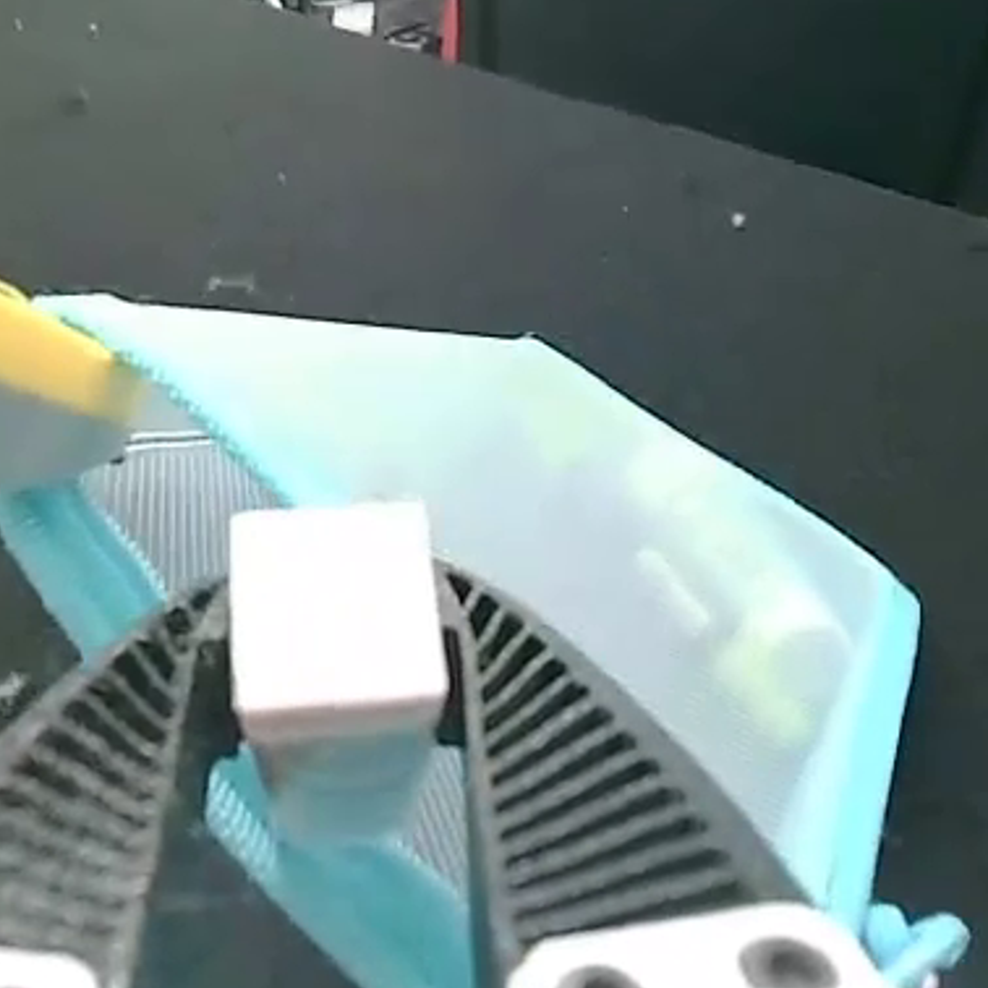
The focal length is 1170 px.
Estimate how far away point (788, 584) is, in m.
0.281
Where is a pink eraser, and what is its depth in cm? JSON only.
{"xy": [341, 620], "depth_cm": 11.6}
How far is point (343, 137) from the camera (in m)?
0.482
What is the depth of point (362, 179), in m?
0.457
